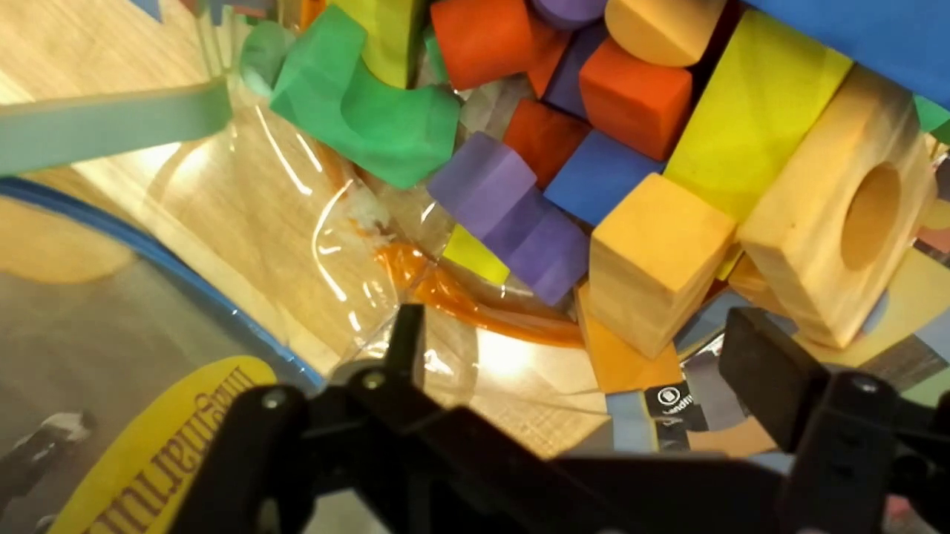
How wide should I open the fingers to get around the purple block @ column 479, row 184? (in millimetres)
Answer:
36mm.
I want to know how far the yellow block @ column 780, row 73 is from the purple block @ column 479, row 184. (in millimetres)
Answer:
112mm.
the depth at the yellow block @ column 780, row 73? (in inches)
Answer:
7.0in.
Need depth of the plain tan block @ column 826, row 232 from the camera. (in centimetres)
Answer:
17.3cm.
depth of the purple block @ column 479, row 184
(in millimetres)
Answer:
223mm.
